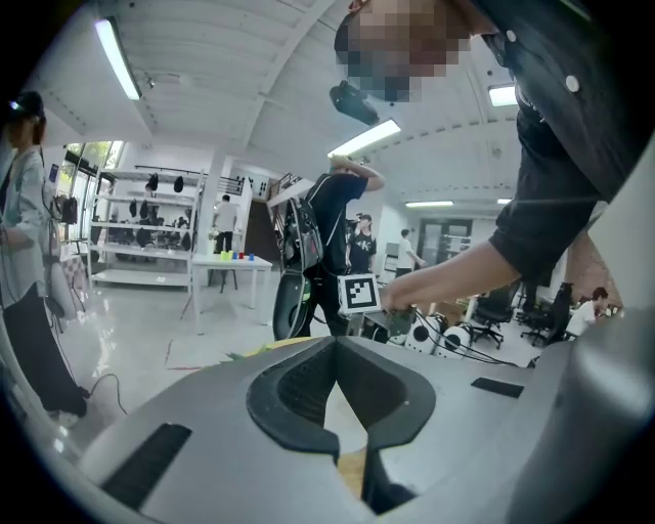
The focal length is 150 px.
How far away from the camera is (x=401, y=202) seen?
13.491 feet

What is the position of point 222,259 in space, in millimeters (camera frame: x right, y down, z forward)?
(-1130, -16, 1409)

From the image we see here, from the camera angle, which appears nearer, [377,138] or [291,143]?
[377,138]

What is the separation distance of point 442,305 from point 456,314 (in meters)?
0.24

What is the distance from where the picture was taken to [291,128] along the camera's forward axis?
1.99 metres

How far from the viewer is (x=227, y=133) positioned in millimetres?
1998

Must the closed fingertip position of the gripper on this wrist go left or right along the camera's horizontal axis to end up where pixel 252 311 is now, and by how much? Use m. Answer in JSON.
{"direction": "left", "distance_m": 1.103}

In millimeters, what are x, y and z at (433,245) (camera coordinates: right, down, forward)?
(3458, -542, 4707)

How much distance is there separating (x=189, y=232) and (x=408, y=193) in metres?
4.90

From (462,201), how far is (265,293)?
4.79 meters

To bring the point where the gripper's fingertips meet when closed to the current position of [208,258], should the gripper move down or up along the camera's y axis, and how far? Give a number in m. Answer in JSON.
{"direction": "up", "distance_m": 0.080}

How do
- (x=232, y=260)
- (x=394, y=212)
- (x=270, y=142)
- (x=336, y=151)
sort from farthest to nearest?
(x=394, y=212)
(x=270, y=142)
(x=336, y=151)
(x=232, y=260)

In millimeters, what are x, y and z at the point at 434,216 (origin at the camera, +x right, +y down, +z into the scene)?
(3505, -1526, 4619)

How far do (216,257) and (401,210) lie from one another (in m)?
4.50

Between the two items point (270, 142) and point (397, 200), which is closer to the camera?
point (270, 142)

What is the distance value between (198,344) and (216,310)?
0.73m

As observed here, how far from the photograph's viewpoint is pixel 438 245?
180.60 inches

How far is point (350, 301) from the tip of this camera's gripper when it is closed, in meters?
0.15

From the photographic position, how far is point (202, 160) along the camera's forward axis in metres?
4.40

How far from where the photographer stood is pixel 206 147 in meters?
2.08

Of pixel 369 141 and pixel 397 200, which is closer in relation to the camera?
pixel 369 141

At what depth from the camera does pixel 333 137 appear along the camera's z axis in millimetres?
2160

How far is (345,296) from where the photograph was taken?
258mm

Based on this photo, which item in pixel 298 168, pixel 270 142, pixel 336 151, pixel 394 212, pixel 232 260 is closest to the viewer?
pixel 232 260

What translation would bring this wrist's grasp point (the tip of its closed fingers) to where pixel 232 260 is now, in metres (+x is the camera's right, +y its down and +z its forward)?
(-1.035, -0.059, 1.338)

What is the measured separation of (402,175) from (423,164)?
2.015 ft

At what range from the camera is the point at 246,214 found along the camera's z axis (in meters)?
4.23
